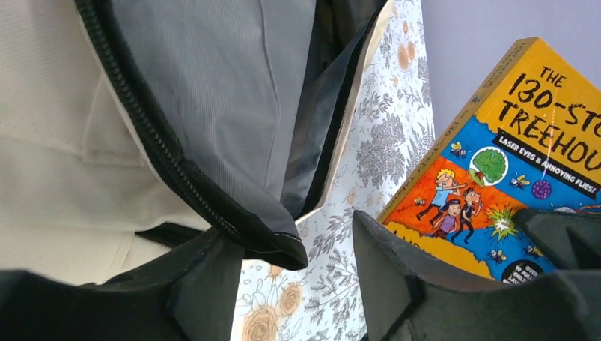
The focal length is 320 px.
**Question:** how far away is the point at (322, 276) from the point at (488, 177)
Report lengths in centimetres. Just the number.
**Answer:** 18.9

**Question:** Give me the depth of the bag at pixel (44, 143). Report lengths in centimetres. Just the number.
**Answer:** 11.3

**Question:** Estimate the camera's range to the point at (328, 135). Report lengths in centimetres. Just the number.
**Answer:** 24.1

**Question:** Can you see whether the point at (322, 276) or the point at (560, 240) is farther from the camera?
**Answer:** point at (322, 276)

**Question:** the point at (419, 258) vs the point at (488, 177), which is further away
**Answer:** point at (488, 177)

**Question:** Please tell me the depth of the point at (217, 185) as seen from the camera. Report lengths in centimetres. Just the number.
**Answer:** 10.5

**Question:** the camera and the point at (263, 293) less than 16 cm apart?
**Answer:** no

